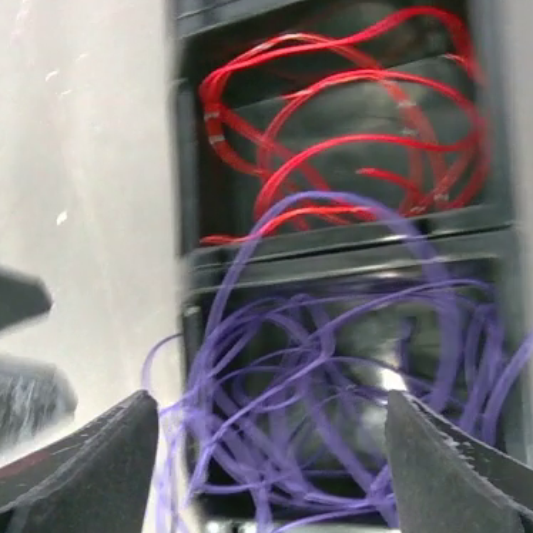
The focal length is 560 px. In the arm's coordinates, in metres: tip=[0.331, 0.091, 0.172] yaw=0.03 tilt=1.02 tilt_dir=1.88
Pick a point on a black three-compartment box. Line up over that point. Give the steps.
Black three-compartment box: pixel (223, 16)
Where the gripper would land: (401, 389)
Error right in the image ≈ -0.060 m
Error up in the image ≈ 0.172 m
Image right, in the arm's axes = (cos(yaw), sin(yaw)) = (cos(0.03), sin(0.03)) = (1.000, 0.030)
Image up, in the arm's axes = (-sin(yaw), cos(yaw)) = (-0.030, 1.000)
Move = error right × image right + error up × image up = -0.060 × (1.000, 0.030) + 0.172 × (-0.030, 1.000) = (-0.065, 0.170) m
New position = tip + move = (0.331, 0.091) + (-0.065, 0.170) = (0.266, 0.261) m
Length of the move = √((-0.065)² + 0.170²) = 0.182 m
Lined up before moving (within 0.02 m)? 0.182 ≥ 0.02, so no
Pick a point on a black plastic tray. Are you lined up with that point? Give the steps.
Black plastic tray: pixel (486, 257)
Where the gripper would land: (401, 389)
Error right in the image ≈ 0.050 m
Error up in the image ≈ 0.051 m
Image right, in the arm's axes = (cos(yaw), sin(yaw)) = (cos(0.03), sin(0.03)) = (1.000, 0.030)
Image up, in the arm's axes = (-sin(yaw), cos(yaw)) = (-0.030, 1.000)
Move = error right × image right + error up × image up = 0.050 × (1.000, 0.030) + 0.051 × (-0.030, 1.000) = (0.048, 0.052) m
New position = tip + move = (0.331, 0.091) + (0.048, 0.052) = (0.379, 0.143) m
Length of the move = √(0.048² + 0.052²) = 0.071 m
Lined up (within 0.02 m)? 0.071 ≥ 0.02, so no
